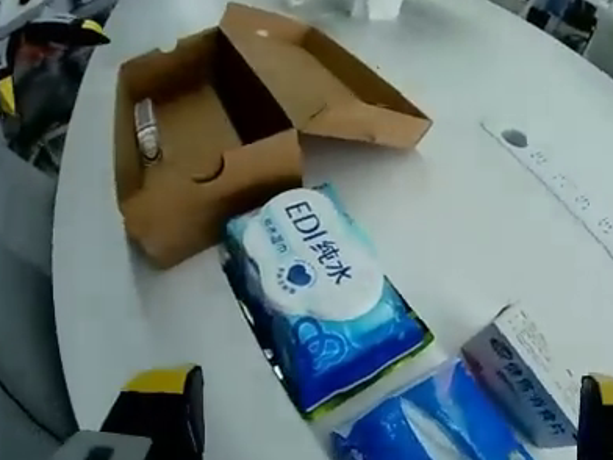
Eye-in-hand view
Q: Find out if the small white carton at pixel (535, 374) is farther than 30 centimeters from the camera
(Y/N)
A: N
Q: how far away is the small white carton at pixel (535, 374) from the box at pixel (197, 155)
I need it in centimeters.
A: 38.4 centimeters
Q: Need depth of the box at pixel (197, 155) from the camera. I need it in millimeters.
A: 367 millimeters
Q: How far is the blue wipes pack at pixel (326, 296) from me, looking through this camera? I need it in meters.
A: 0.190 meters
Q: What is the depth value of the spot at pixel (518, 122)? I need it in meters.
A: 0.388 meters
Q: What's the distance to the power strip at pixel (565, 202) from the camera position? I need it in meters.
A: 0.302 meters
